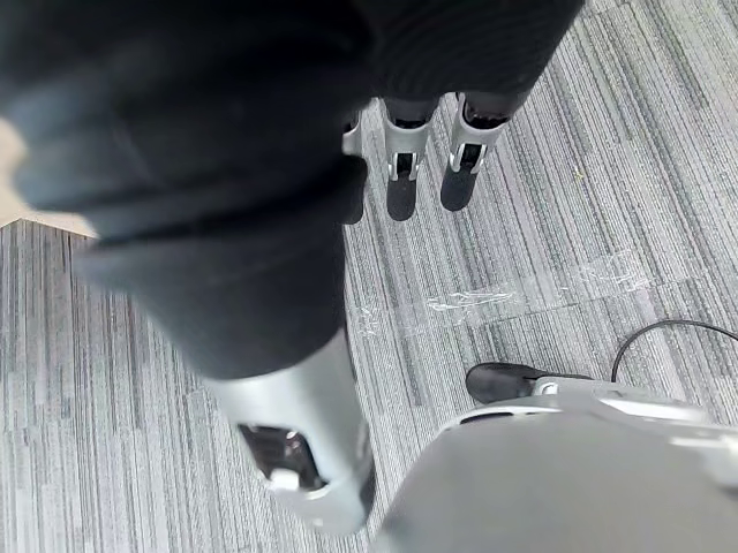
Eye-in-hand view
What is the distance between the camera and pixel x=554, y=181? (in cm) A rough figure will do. Somewhere near 56 centimeters.
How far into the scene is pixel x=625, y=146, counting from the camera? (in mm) It's roughly 534 millimeters from the lens.
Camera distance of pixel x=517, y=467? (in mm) It's 154 millimeters away.
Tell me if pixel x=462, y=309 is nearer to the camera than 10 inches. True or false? false
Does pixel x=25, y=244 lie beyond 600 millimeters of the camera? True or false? true
